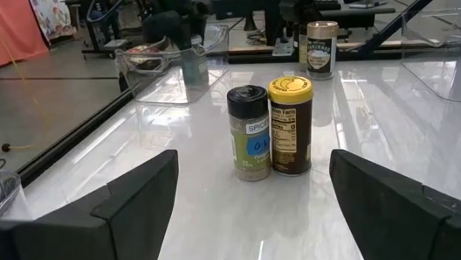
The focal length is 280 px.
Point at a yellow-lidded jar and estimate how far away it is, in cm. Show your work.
Pixel: (291, 124)
Endpoints: (290, 75), (290, 173)
Apparent span = 173 − 75 = 98 px
Actual span ≈ 11.5 cm
Distance = focal length × actual span ÷ apparent span = 280 × 11.5 ÷ 98 = 32.9 cm
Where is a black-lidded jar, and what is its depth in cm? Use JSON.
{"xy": [248, 145], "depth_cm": 31.4}
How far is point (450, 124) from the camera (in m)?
0.40
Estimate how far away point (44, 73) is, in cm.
418.7
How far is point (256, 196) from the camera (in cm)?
31.5
